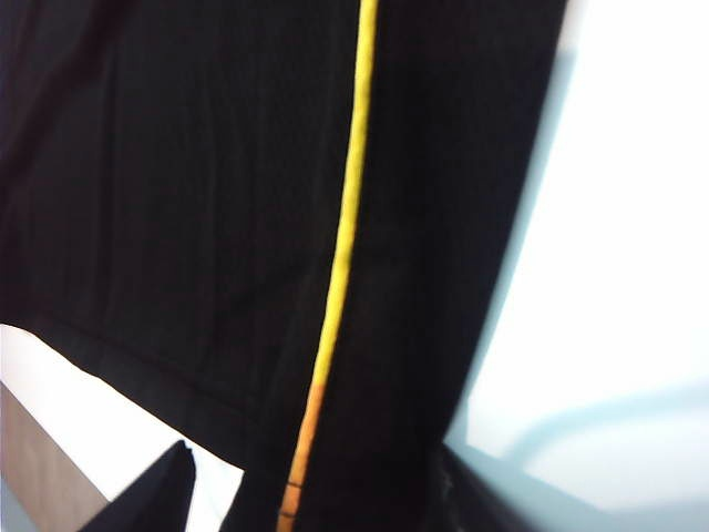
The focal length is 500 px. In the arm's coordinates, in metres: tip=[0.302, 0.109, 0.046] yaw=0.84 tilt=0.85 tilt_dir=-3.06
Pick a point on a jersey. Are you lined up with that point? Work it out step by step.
Jersey: pixel (166, 200)
Spot straight below the gripper: (382, 432)
Error right in the image ≈ -0.093 m
Error up in the image ≈ 0.057 m
Image right, in the arm's axes = (cos(yaw), sin(yaw)) = (cos(0.84), sin(0.84)) = (0.667, 0.745)
Image up, in the arm's axes = (-sin(yaw), cos(yaw)) = (-0.745, 0.667)
Move = error right * image right + error up * image up = -0.093 * (0.667, 0.745) + 0.057 * (-0.745, 0.667) = (-0.104, -0.031) m
New position = tip + move = (0.302, 0.109) + (-0.104, -0.031) = (0.198, 0.078) m
Length of the move = sqrt((-0.104)^2 + (-0.031)^2) = 0.109 m
Lined up (within 0.02 m)? 0.109 >= 0.02, so no
